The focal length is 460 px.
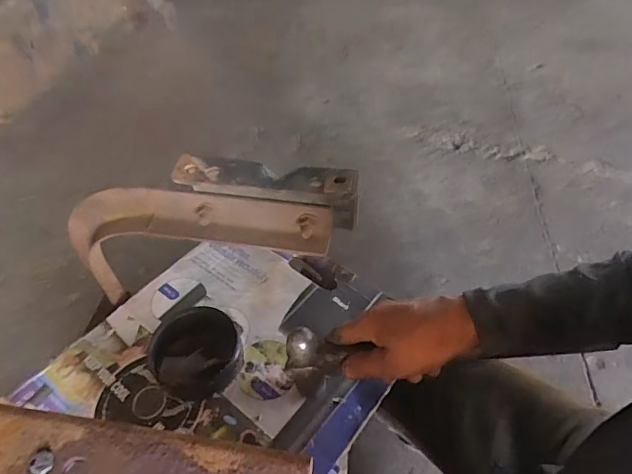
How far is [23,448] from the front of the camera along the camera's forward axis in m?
0.252

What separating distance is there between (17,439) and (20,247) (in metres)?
1.088

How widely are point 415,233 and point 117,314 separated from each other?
0.646 metres

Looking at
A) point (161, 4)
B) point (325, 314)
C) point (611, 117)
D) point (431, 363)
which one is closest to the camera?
point (431, 363)

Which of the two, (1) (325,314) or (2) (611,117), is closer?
(1) (325,314)

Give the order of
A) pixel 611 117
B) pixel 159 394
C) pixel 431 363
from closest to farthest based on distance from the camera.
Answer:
pixel 431 363
pixel 159 394
pixel 611 117

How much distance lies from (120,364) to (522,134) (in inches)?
44.05

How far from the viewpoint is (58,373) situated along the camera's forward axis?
0.536 meters

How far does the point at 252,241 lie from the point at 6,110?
0.862m

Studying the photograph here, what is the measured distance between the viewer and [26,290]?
950mm

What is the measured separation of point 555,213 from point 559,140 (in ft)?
0.865

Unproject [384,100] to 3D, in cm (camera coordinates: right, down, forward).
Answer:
(18.2, -36.2, 120.7)

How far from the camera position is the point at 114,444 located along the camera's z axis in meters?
0.253

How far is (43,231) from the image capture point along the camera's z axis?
3.878 ft

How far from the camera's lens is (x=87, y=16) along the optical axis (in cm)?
131.4

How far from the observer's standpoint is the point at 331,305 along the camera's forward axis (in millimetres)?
590

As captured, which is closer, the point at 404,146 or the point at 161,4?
the point at 404,146

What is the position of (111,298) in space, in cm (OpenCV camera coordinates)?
(-26.7, 8.1, 59.6)

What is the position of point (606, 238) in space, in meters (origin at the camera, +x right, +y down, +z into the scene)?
(0.622, 0.003, 0.974)

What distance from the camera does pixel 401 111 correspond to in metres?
1.261

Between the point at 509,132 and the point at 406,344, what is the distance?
100.2 centimetres

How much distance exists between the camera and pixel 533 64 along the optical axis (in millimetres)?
1375

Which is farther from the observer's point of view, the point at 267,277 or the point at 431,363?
the point at 267,277
